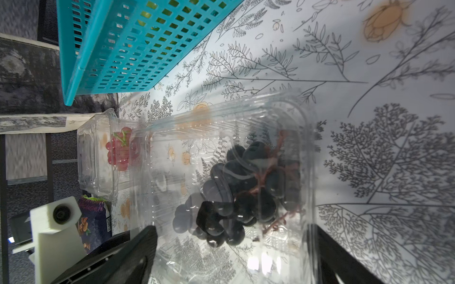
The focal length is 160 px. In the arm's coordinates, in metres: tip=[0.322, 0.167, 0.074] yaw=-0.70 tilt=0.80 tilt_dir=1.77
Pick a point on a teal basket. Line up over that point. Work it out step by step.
Teal basket: at (124, 42)
Where the gripper would land: (275, 203)
Offset right in the image ≈ -0.116 m
Offset up in the image ≈ 0.141 m
Image right, in the arm's axes = (cos(yaw), sin(yaw)) = (cos(-0.70), sin(-0.70)) = (0.765, -0.644)
Image up, in the arm's axes = (-sin(yaw), cos(yaw)) = (0.644, 0.765)
Move = offset right × image right + offset up × image up = -0.116 × (0.765, -0.644) + 0.141 × (0.644, 0.765) = (0.002, 0.183) m
Goal = tip + move = (0.322, 0.167) + (0.002, 0.183) = (0.324, 0.350) m
Distance to move = √(0.002² + 0.183²) = 0.183 m
Lined up before the move (within 0.02 m)? 0.183 ≥ 0.02, so no
